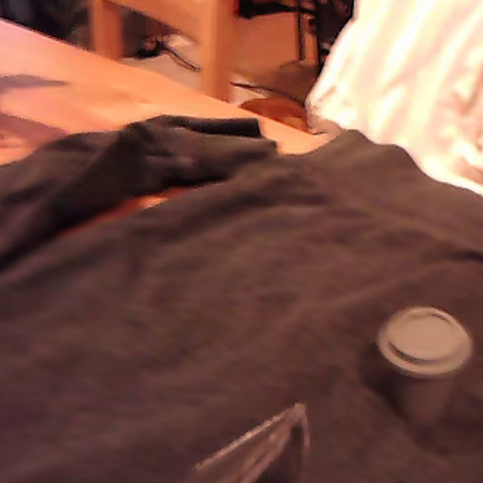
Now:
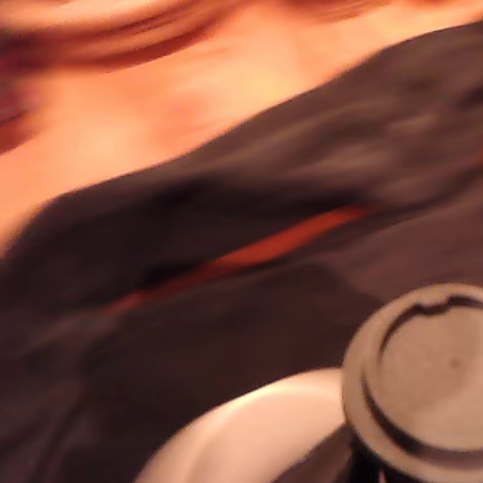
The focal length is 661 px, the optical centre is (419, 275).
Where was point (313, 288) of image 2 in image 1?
out of view
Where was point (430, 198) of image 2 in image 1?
out of view
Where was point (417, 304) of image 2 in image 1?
moved
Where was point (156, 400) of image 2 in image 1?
out of view
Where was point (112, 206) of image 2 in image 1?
out of view
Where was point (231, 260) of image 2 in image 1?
out of view
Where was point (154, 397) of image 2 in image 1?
out of view
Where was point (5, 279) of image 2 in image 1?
out of view
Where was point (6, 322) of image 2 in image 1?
out of view
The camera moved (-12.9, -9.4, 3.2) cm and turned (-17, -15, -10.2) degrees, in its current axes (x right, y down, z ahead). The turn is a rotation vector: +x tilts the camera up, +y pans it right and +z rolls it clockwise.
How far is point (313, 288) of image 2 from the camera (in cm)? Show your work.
In image 1: out of view, so can't triangulate
Depth: about 29.7 cm
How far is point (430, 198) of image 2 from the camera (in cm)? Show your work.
In image 1: out of view, so can't triangulate
Depth: about 32.3 cm
